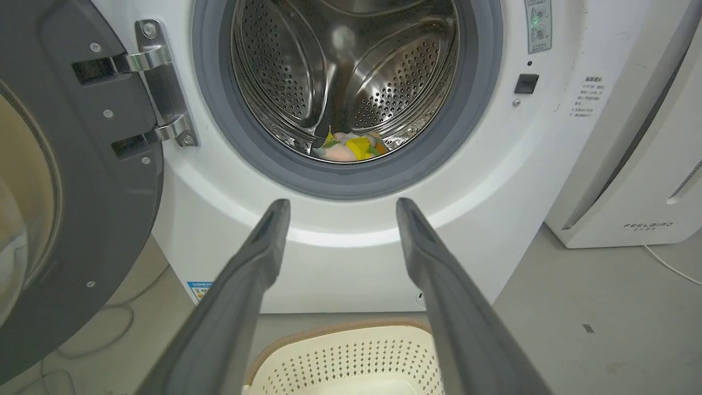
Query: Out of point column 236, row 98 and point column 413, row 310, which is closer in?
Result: point column 236, row 98
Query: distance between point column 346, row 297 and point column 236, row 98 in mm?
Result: 395
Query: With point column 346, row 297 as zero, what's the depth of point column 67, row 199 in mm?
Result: -272
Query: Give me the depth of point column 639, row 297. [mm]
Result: 603
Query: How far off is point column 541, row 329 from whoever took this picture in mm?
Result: 552
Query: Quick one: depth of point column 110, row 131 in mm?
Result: 252
